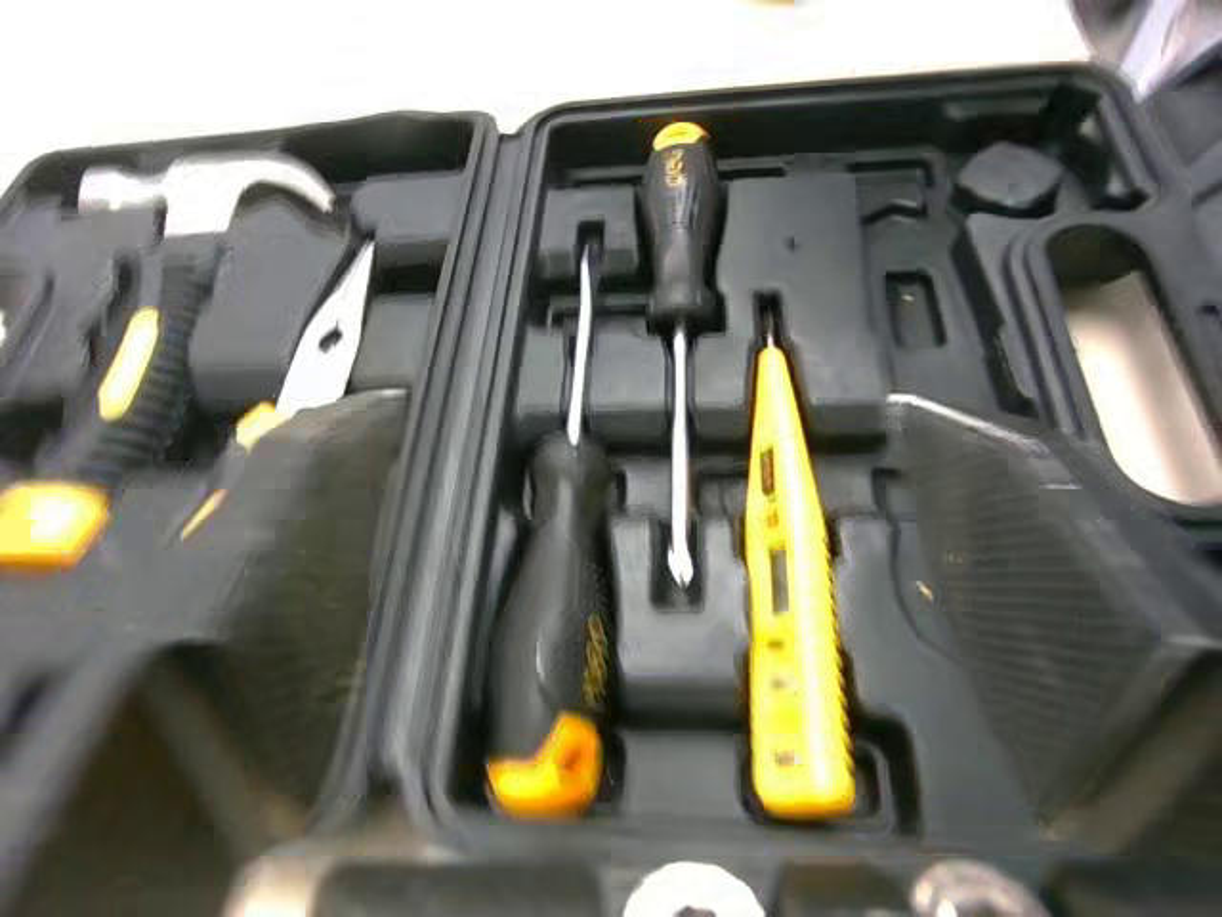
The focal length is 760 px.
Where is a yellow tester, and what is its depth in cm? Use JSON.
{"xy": [793, 593], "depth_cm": 15.5}
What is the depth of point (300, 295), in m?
0.231
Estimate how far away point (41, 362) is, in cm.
22.8
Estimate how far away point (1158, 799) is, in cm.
6.1
